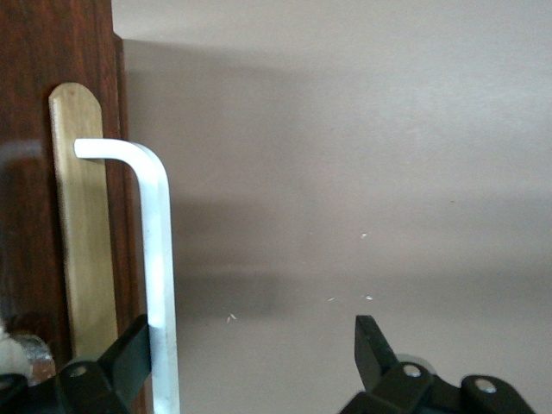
In terms of distance to the camera, which is greater: the spot at (24,296) or the spot at (174,43)? Format: JSON
=> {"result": "spot at (174,43)"}
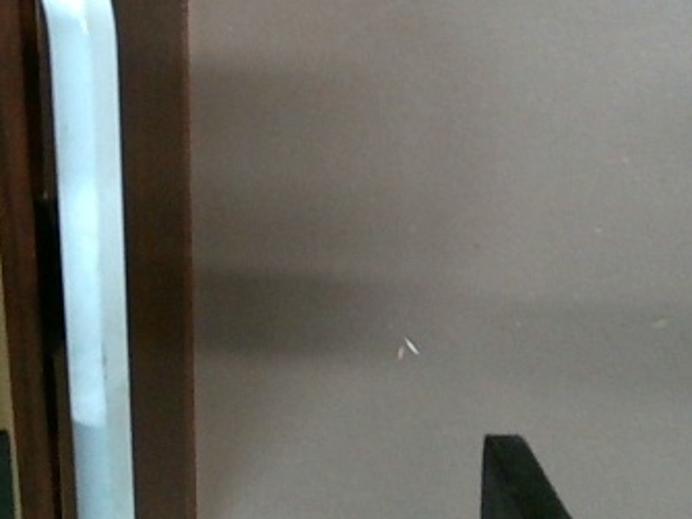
In terms of distance to the camera, which is greater: the spot at (98,478) or the spot at (207,379)? Format: JSON
=> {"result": "spot at (207,379)"}
